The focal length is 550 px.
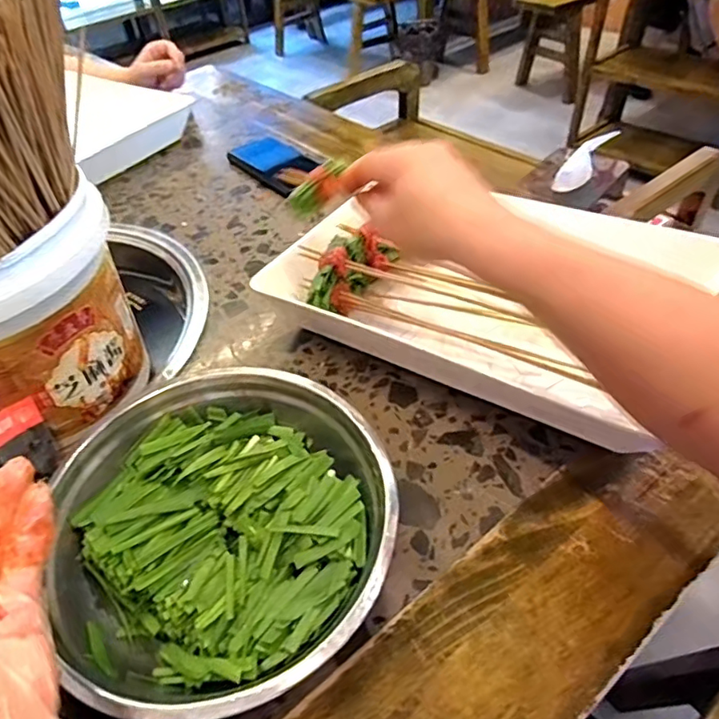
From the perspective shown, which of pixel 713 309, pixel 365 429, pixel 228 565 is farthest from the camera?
pixel 365 429

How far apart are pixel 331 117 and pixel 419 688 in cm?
76.3

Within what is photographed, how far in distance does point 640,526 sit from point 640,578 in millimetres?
36

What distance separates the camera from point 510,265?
1.011 ft

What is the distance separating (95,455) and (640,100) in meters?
2.70

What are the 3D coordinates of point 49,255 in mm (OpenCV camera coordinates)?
(-217, -73, 370)

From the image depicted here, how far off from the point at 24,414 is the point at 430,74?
2.71 meters

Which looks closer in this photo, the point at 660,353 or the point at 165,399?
the point at 660,353

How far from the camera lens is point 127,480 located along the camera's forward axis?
36.1 cm

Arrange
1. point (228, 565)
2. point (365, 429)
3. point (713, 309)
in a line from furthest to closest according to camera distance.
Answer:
point (365, 429)
point (228, 565)
point (713, 309)

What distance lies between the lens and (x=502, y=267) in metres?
0.31

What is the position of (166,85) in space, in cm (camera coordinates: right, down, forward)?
(-31.3, -44.4, 87.1)

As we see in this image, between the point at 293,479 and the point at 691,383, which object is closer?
the point at 691,383

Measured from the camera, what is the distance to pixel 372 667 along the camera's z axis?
305 millimetres

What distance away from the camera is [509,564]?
346 millimetres

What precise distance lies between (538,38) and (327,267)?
8.126 ft

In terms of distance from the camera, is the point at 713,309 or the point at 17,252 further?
the point at 17,252

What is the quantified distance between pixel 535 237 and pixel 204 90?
827mm

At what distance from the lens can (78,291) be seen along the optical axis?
40.4 cm

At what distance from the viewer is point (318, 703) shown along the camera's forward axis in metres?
0.29

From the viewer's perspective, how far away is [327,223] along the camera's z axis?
20.23 inches

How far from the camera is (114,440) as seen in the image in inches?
14.55

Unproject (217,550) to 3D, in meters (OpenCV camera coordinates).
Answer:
(-0.089, 0.118, 0.333)
